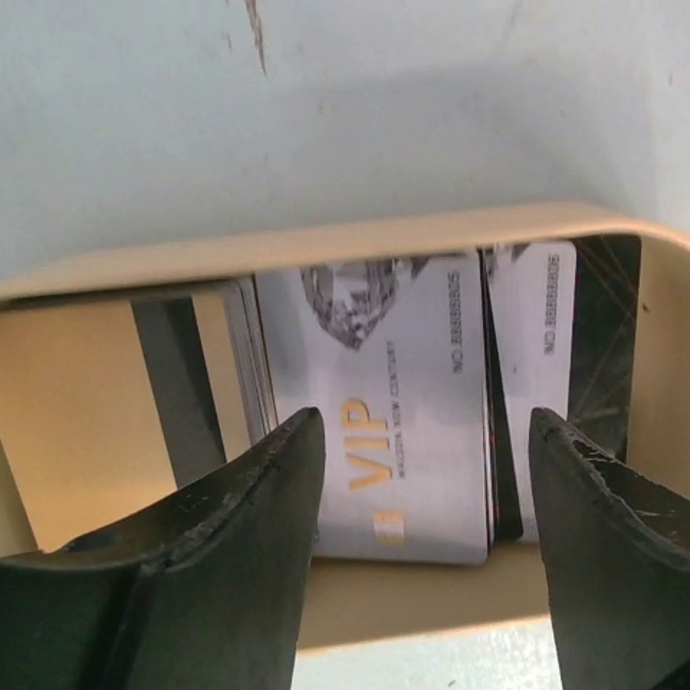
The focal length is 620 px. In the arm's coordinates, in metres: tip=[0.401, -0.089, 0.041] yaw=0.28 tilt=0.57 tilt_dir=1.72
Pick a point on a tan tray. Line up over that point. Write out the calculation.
Tan tray: at (371, 600)
Where the gripper would land: (422, 409)
Error right in the picture ≈ -0.015 m
Error up in the picture ≈ -0.052 m
Picture right, in the arm's axes = (cos(yaw), sin(yaw)) = (cos(0.28), sin(0.28)) = (0.961, 0.276)
Picture up, in the arm's axes = (-sin(yaw), cos(yaw)) = (-0.276, 0.961)
Move = error right × picture right + error up × picture up = -0.015 × (0.961, 0.276) + (-0.052) × (-0.276, 0.961) = (0.000, -0.054) m
New position = tip + move = (0.401, -0.089) + (0.000, -0.054) = (0.401, -0.143) m
Distance to move = √(0.000² + (-0.054)²) = 0.054 m
Lined up already (within 0.02 m)? 0.054 ≥ 0.02, so no
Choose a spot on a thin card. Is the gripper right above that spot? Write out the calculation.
Thin card: at (371, 322)
Where the gripper would land: (422, 409)
Error right in the picture ≈ -0.012 m
Error up in the picture ≈ 0.023 m
Picture right, in the arm's axes = (cos(yaw), sin(yaw)) = (cos(0.28), sin(0.28)) = (0.961, 0.276)
Picture up, in the arm's axes = (-sin(yaw), cos(yaw)) = (-0.276, 0.961)
Move = error right × picture right + error up × picture up = -0.012 × (0.961, 0.276) + 0.023 × (-0.276, 0.961) = (-0.018, 0.019) m
New position = tip + move = (0.401, -0.089) + (-0.018, 0.019) = (0.383, -0.070) m
Distance to move = √((-0.018)² + 0.019²) = 0.026 m
Lined up (within 0.02 m)? 0.026 ≥ 0.02, so no
